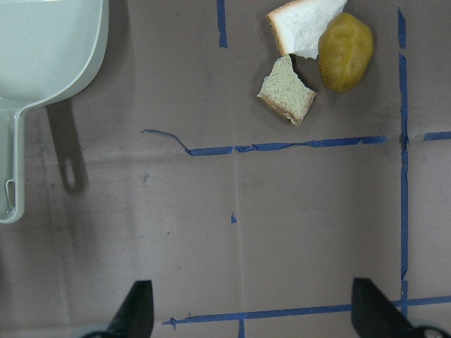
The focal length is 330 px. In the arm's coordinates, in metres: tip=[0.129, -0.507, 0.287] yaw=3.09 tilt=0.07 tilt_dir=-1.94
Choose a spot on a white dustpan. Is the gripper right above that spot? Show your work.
White dustpan: at (52, 40)
Where the gripper would land: (231, 201)
Error right in the picture ≈ -0.230 m
Error up in the picture ≈ 0.218 m
Picture right, in the arm's axes = (cos(yaw), sin(yaw)) = (cos(3.09), sin(3.09)) = (-0.999, 0.052)
Picture up, in the arm's axes = (-sin(yaw), cos(yaw)) = (-0.052, -0.999)
Move = error right * picture right + error up * picture up = -0.230 * (-0.999, 0.052) + 0.218 * (-0.052, -0.999) = (0.218, -0.230) m
Target = tip + move = (0.129, -0.507) + (0.218, -0.230) = (0.347, -0.737) m
Length of the move = sqrt(0.218^2 + (-0.230)^2) = 0.317 m
Lined up (within 0.02 m)? 0.317 >= 0.02, so no
